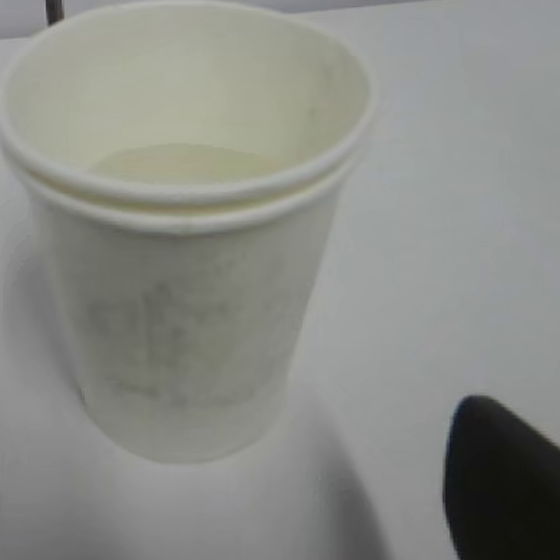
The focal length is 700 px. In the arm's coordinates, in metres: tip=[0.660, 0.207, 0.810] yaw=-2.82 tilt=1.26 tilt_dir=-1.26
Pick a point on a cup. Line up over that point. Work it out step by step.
Cup: at (184, 248)
Where the gripper would land: (218, 543)
Gap right in the picture ≈ -0.008 m
Gap up in the picture ≈ 0.009 m
Picture right, in the arm's axes = (cos(yaw), sin(yaw)) = (cos(-2.82), sin(-2.82)) = (-0.949, -0.316)
Picture up, in the arm's axes = (-sin(yaw), cos(yaw)) = (0.316, -0.949)
Move = gap right × picture right + gap up × picture up = -0.008 × (-0.949, -0.316) + 0.009 × (0.316, -0.949) = (0.010, -0.006) m
New position = tip + move = (0.660, 0.207) + (0.010, -0.006) = (0.670, 0.201) m
Length of the move = √(0.010² + (-0.006)²) = 0.012 m
Lined up already (within 0.02 m)? 0.012 < 0.02, so yes
